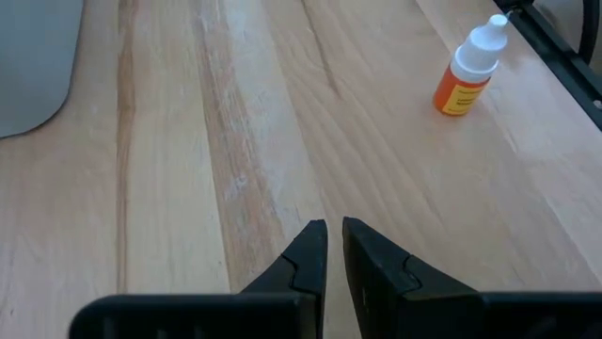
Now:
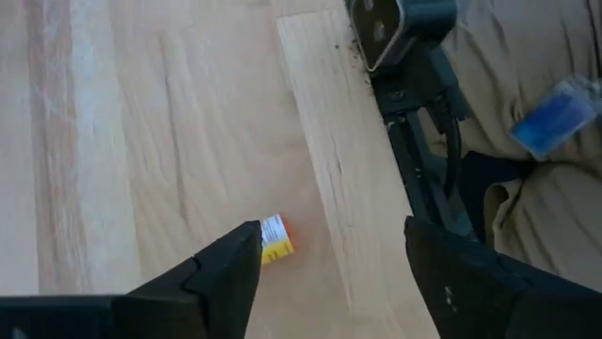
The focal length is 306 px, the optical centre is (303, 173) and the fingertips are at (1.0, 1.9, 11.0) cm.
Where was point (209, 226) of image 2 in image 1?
[358, 93]
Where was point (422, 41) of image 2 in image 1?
out of view
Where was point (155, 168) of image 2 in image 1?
[303, 58]
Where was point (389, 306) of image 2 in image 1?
[557, 150]
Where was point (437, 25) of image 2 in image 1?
out of view
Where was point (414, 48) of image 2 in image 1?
out of view
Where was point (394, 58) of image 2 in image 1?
out of view
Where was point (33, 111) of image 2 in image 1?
[193, 27]
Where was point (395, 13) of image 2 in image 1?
out of view
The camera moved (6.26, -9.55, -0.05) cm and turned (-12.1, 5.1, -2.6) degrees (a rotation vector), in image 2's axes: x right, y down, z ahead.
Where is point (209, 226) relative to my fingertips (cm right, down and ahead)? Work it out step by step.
In image 1: (358, 93)
Lens distortion: small
Without the rotation = (358, 93) rotated by (12.1, -5.1, 2.6) degrees = (339, 23)
Disparity in y = 23 - 226 = -203 px
Pixels from centre = 23 - 173 = -150 px
Depth = (focal length · move down - pixels from centre · move ahead) / disparity = (306 · (-9.55) - (-150) · (-0.05)) / (-203) = (-2922.3 - 7.5) / (-203) = -2929.8 / (-203) = 14.4 cm
Right of the camera = (x - centre x) · depth / focal length = (209 - 303) · 14.4 / 306 = -4.4 cm
Down from the camera = (y - centre y) · depth / focal length = (226 - 173) · 14.4 / 306 = 2.5 cm
From the fingertips = (right, down, depth) - fingertips = (-4.4, 2.5, 14.4) - (1.0, 1.9, 11.0) = (-5.4, 0.6, 3.4) cm
Would the fingertips close on that exact spot? no
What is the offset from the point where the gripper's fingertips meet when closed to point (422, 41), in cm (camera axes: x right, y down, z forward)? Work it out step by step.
In image 1: out of view, so can't triangulate
Estimated depth ≈ 12.4 cm
Right of the camera = (x - centre x) · depth / focal length = (422 - 303) · 12.4 / 306 = 4.8 cm
Down from the camera = (y - centre y) · depth / focal length = (41 - 173) · 12.4 / 306 = -5.3 cm
From the fingertips = (right, down, depth) - fingertips = (4.8, -5.3, 12.4) - (1.0, 1.9, 11.0) = (3.8, -7.2, 1.4) cm
Would the fingertips close on that exact spot? no
